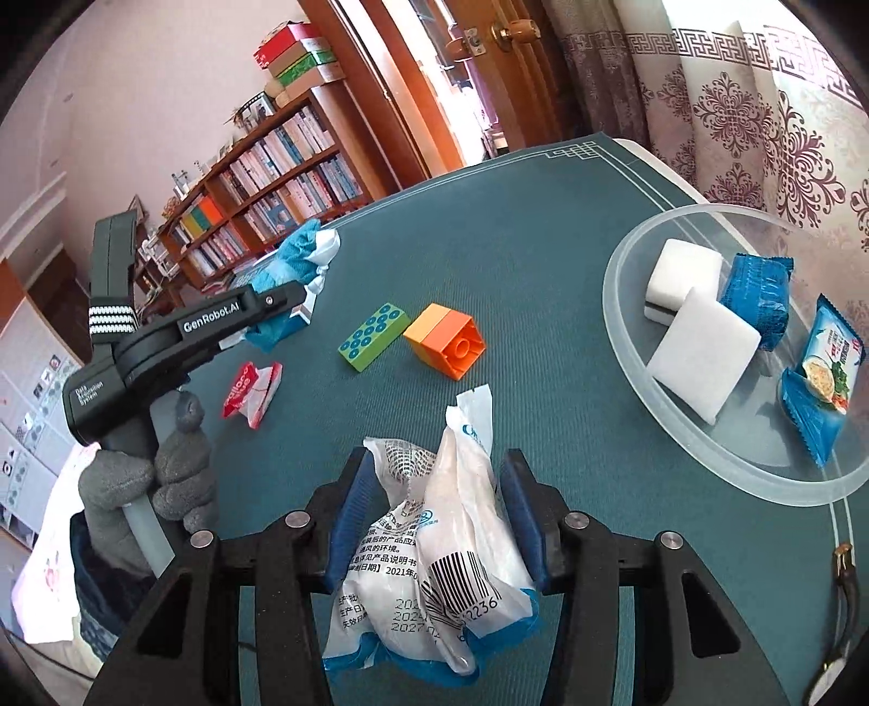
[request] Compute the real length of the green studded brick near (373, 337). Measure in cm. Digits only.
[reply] 6.1
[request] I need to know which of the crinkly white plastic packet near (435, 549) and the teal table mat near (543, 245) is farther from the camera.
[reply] teal table mat
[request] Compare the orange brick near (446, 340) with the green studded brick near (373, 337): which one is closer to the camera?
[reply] orange brick
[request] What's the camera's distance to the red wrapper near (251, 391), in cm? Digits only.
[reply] 27.4
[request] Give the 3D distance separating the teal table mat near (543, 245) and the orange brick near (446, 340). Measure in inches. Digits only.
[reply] 5.8
